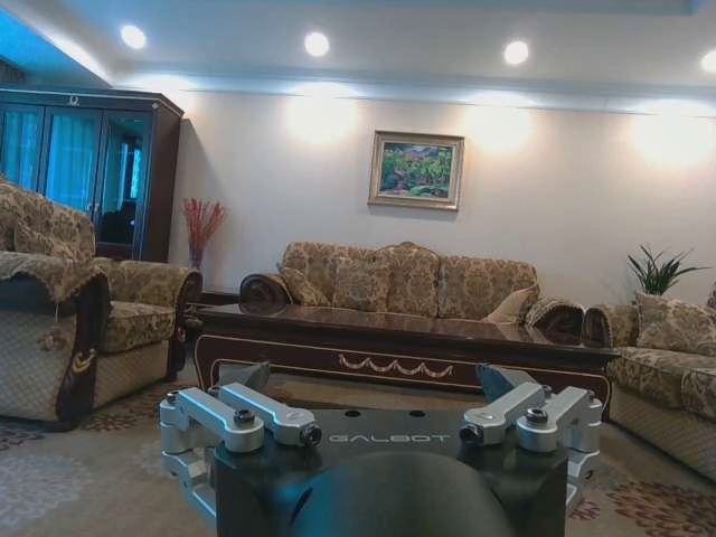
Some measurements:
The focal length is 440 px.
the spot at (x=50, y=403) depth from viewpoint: 166.1 centimeters
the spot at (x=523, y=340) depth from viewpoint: 175.6 centimeters
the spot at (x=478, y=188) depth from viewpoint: 384.0 centimeters
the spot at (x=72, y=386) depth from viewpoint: 170.9 centimeters
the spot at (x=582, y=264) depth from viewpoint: 373.3 centimeters
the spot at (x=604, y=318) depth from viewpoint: 255.2 centimeters
